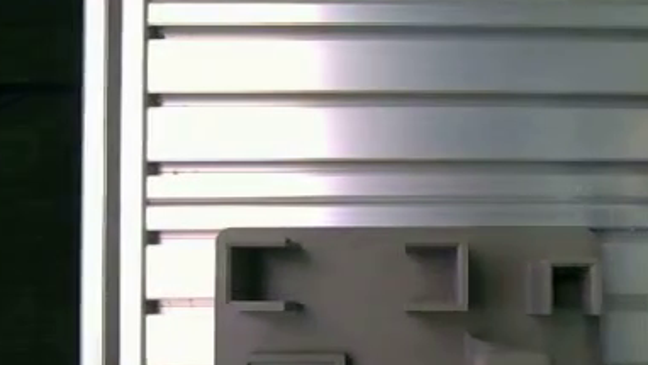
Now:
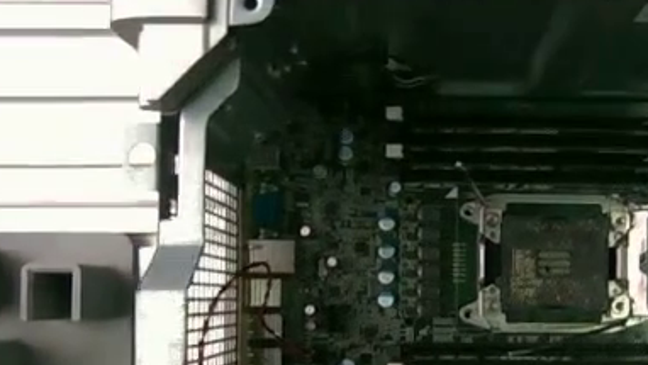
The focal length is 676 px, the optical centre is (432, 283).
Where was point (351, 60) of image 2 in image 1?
out of view
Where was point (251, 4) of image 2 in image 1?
out of view
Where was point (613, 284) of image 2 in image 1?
out of view
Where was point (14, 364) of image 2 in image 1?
hidden
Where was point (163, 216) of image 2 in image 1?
out of view
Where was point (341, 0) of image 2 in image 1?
out of view
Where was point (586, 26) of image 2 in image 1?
out of view
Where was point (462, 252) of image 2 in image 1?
out of view
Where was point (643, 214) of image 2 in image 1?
out of view
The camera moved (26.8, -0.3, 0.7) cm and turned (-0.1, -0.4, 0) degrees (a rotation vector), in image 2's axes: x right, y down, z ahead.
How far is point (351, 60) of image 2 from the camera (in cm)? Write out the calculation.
Match in image 1: out of view, so can't triangulate
Depth ≈ 31.5 cm
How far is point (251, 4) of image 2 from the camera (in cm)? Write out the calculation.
Match in image 1: out of view, so can't triangulate
Depth ≈ 22.3 cm
